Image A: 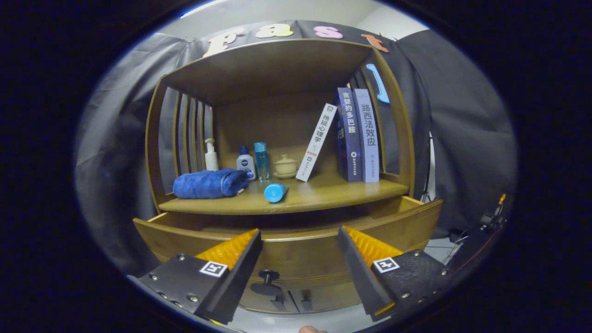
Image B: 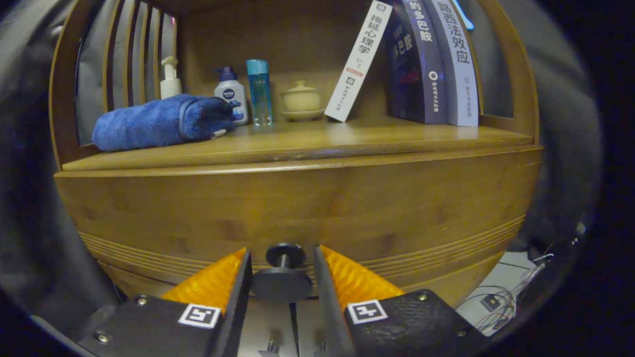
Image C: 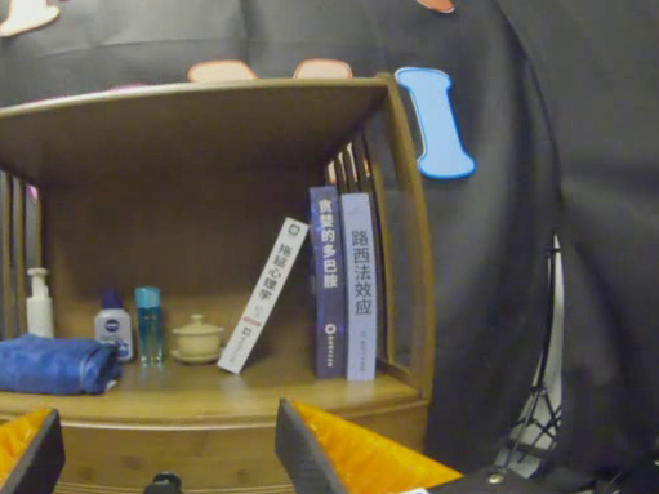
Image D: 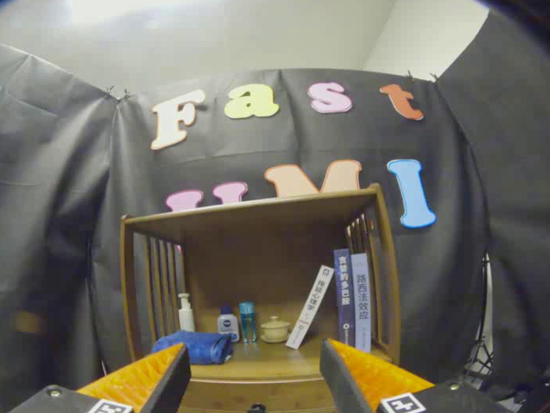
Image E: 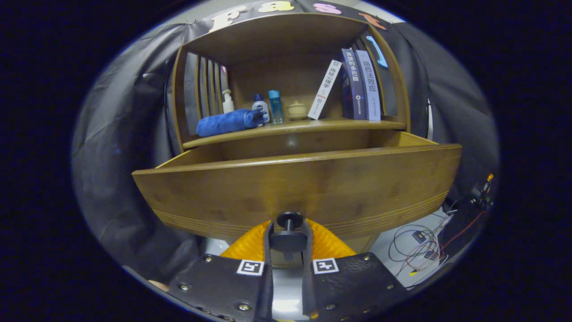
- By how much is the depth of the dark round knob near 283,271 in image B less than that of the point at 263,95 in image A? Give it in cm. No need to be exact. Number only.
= 40
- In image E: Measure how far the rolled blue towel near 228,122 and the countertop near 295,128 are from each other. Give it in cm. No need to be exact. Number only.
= 17
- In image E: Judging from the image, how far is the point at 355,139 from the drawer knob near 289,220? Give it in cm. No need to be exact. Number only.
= 34
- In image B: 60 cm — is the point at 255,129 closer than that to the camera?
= yep
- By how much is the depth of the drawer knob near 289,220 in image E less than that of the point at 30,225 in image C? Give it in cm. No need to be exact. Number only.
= 48
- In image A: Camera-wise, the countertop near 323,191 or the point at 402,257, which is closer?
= point at 402,257
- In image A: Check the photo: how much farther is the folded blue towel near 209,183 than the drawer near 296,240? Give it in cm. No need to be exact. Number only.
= 14
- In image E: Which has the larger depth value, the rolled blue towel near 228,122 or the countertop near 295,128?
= rolled blue towel
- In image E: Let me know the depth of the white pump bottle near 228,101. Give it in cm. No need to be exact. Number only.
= 47
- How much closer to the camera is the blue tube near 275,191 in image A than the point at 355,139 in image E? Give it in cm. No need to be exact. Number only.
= 13
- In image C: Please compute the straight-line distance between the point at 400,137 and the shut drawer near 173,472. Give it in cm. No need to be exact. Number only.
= 47
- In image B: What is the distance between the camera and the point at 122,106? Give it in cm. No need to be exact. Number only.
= 23
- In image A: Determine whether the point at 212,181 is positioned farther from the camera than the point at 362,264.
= yep
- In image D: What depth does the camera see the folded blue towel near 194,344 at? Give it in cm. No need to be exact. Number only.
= 47
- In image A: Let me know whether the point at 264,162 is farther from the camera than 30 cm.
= yep
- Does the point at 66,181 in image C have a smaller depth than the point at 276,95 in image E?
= nope
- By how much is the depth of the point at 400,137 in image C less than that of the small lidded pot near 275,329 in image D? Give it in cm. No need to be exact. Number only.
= 15
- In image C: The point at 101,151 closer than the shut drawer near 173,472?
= nope
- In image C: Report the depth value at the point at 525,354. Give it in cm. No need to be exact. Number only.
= 100
